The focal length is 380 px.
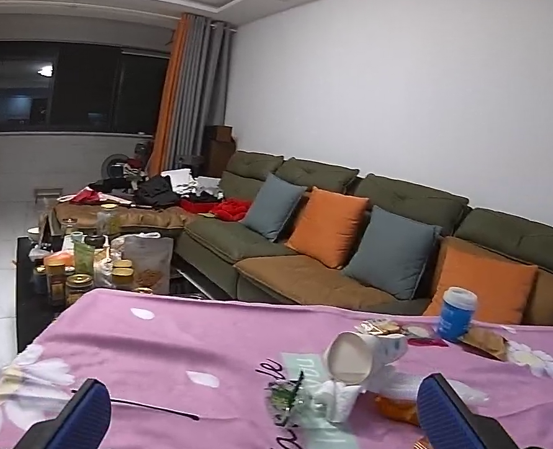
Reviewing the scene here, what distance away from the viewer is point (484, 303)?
1.32 m

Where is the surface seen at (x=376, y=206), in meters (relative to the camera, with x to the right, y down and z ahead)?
(0.519, -0.099, 1.945)

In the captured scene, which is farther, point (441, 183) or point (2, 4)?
point (2, 4)

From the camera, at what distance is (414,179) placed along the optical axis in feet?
7.18

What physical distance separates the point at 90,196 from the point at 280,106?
1795mm

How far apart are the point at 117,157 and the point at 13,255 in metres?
2.53

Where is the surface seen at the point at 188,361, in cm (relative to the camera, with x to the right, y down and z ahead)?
(-9.6, 14.8, 39.1)

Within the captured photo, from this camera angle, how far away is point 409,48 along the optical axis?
2216mm

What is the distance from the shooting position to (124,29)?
13.817 feet

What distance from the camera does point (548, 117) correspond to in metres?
1.50

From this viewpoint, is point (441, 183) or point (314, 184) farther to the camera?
point (314, 184)

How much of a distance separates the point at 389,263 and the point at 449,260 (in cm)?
29.8

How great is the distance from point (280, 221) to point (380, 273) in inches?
33.14

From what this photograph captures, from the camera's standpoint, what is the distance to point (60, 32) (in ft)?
12.26

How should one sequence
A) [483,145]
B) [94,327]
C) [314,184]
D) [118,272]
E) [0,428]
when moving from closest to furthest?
[0,428], [94,327], [118,272], [483,145], [314,184]

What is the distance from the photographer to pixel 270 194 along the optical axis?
257.9 cm

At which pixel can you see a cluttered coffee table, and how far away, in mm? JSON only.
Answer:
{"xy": [92, 268], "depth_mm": 1178}

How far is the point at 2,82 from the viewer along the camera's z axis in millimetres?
3598
